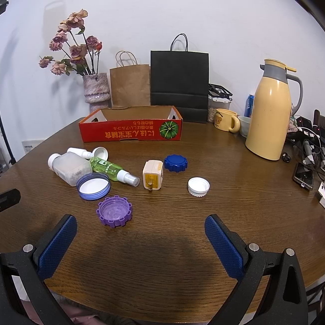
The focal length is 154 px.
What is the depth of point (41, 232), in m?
0.20
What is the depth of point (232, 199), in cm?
24.5
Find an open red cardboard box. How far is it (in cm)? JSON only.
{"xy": [130, 130], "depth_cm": 44.9}
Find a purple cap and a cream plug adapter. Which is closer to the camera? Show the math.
Purple cap: at (115, 211), depth ≈ 22.7 cm
Cream plug adapter: at (153, 174), depth ≈ 26.3 cm
Compare the depths: 22.7 < 26.3
Closer: purple cap
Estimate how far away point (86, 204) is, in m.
0.26
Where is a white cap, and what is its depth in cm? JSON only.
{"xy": [198, 186], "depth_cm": 25.9}
